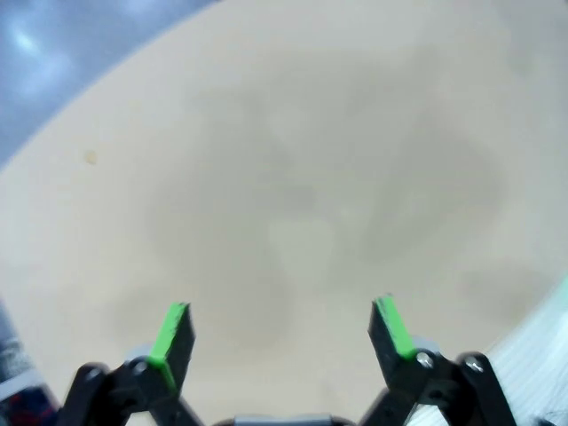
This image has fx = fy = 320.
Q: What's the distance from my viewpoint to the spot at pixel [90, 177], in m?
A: 0.347 meters
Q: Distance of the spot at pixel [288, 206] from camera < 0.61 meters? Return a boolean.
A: True
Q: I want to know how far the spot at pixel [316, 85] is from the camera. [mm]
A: 355 millimeters
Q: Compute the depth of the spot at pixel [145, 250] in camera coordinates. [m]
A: 0.341 meters
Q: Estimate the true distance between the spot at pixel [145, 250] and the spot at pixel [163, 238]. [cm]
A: 2.7 centimeters
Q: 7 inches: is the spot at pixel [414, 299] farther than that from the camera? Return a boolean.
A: True
